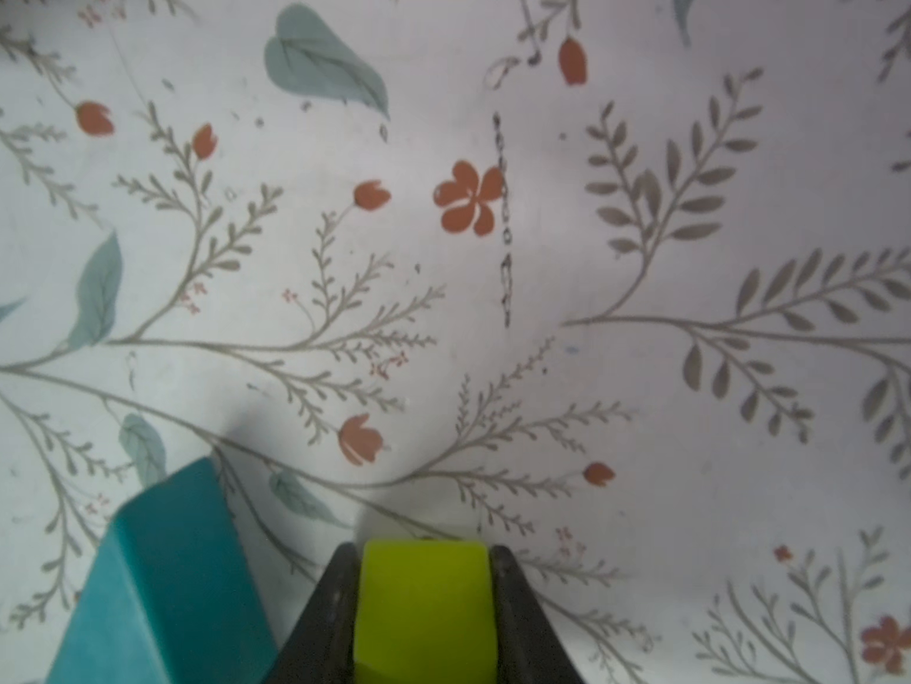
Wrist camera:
(1) Measure the gap from the fingertips to the lime-green block.
a. 0.04 meters b. 0.02 meters
Solution: b
